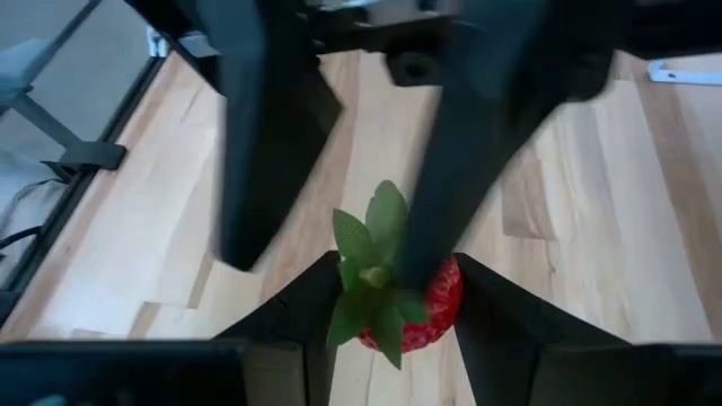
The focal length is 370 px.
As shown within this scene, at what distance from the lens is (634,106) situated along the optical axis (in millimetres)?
338

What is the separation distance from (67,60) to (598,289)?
2219 millimetres

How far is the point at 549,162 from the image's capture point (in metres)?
0.313

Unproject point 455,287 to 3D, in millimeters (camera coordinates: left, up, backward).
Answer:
(-23, -20, -90)

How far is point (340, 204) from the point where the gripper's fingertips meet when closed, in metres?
0.198

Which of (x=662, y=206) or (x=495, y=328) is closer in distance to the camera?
(x=495, y=328)

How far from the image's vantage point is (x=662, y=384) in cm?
3.8

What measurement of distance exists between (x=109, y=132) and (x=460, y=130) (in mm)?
401

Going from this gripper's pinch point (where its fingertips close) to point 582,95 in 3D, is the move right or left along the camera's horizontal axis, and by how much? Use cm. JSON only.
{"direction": "right", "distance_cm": 4.5}

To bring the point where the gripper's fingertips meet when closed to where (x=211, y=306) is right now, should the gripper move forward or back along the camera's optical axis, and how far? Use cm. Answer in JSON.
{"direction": "forward", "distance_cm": 15.8}

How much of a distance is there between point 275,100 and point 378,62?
321 millimetres

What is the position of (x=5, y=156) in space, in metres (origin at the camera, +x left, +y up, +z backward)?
(0.553, 0.076, -0.562)

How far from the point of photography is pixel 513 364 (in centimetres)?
6.7

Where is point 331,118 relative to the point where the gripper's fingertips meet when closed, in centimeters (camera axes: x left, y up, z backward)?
(2.1, 4.8, -1.5)

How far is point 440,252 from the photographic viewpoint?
69 mm

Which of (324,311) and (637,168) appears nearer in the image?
(324,311)

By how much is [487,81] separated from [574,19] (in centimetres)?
2.6

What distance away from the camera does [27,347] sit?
3.5 cm

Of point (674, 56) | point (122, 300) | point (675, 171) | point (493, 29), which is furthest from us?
point (675, 171)

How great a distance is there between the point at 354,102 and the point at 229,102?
0.285 metres

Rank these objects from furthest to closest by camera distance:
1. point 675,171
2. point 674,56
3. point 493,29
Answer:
point 675,171
point 674,56
point 493,29

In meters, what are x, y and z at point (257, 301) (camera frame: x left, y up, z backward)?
(0.076, -0.071, -0.267)

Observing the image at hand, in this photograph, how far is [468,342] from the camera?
8.6 centimetres

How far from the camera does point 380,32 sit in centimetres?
11.1

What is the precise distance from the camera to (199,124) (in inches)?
14.08

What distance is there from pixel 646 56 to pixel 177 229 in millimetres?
312

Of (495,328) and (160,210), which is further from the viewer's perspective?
(160,210)
